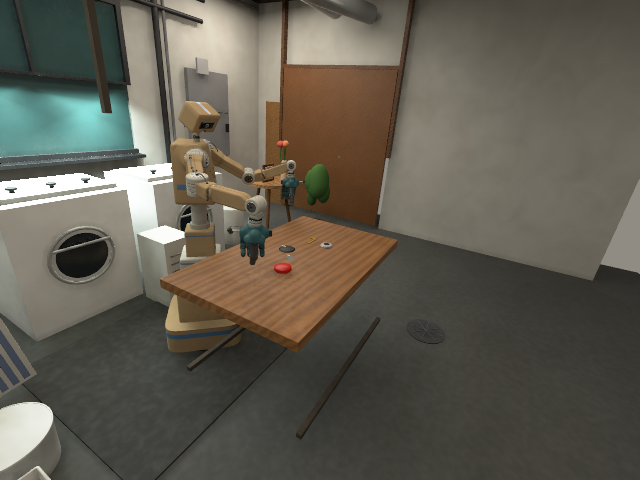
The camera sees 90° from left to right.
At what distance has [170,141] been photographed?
4.023 meters

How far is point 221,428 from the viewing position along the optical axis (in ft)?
5.652

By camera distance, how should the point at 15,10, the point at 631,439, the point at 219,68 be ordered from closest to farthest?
the point at 631,439 → the point at 15,10 → the point at 219,68

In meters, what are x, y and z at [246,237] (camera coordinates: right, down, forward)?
(-0.311, -0.011, 1.344)

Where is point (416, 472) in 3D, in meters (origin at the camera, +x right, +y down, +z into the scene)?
(0.483, 1.163, 1.587)

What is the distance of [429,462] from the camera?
1638 millimetres

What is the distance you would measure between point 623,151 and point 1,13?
583.6cm

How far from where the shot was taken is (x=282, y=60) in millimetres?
4796

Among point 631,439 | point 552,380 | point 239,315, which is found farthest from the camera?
point 552,380

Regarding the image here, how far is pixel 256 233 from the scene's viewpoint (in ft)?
4.396

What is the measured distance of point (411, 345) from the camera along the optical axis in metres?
2.466

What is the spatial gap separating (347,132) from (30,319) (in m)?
4.026

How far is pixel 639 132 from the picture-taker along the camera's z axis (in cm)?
321.7

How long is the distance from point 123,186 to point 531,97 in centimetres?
435.5

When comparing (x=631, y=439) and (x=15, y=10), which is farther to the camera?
(x=15, y=10)

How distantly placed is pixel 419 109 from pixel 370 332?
3182 mm

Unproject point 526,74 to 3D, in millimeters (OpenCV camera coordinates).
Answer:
(2290, -1835, 3518)

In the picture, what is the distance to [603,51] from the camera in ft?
10.409

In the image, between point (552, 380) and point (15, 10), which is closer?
point (552, 380)

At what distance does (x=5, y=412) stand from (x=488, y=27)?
5.078 m

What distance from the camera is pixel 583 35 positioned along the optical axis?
3.209 m

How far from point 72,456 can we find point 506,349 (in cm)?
284.9

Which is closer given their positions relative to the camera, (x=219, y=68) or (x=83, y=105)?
(x=83, y=105)
